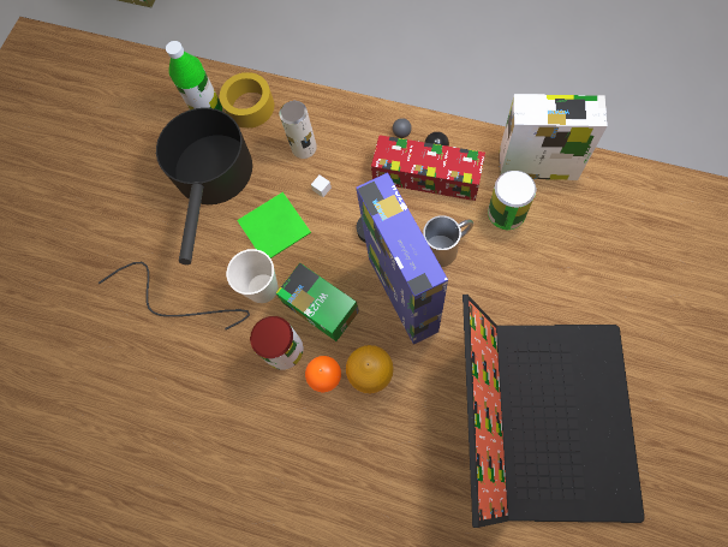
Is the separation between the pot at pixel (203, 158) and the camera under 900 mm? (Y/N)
N

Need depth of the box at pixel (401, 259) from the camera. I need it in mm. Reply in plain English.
From the lens, the box at pixel (401, 259) is about 849 mm away.

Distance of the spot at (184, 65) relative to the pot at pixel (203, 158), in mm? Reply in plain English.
The vector from the pot at pixel (203, 158) to the spot at (184, 65) has a length of 194 mm.

